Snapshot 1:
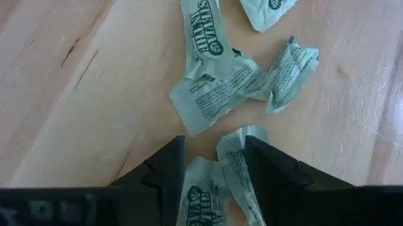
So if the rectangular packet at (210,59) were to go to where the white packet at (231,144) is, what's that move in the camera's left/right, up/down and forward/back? 1.1 centimeters right, 4.5 centimeters down and 0.3 centimeters forward
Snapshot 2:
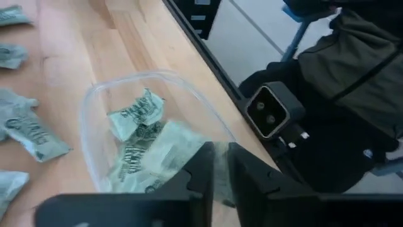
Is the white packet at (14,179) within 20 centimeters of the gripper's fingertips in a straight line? yep
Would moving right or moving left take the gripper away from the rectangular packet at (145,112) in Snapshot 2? right
